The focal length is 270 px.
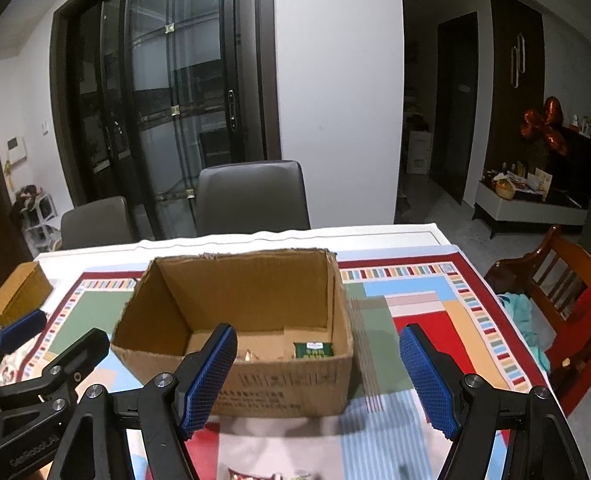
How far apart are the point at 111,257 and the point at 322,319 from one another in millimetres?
631

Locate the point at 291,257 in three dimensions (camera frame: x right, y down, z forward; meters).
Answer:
(-0.005, 0.021, 0.310)

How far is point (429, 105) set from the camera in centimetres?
277.5

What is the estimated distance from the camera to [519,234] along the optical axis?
1829 mm

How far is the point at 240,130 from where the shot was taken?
1282mm

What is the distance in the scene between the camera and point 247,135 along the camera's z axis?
4.291 ft

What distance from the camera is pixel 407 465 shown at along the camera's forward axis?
19.4cm

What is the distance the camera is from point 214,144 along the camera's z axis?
135.0 cm

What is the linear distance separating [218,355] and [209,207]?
2.766 feet

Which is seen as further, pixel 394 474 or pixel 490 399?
pixel 394 474

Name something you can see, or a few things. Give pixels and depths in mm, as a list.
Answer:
- green packet (313, 349): 316 mm

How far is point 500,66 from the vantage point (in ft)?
4.409

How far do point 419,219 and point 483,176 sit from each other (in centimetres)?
75.6

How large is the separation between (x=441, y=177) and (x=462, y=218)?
0.952m

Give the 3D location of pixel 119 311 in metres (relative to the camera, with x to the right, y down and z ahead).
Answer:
(-0.366, 0.139, 0.446)

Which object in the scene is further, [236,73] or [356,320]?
[236,73]

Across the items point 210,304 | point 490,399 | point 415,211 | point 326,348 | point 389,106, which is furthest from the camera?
point 415,211

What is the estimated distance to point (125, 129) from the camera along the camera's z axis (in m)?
1.264
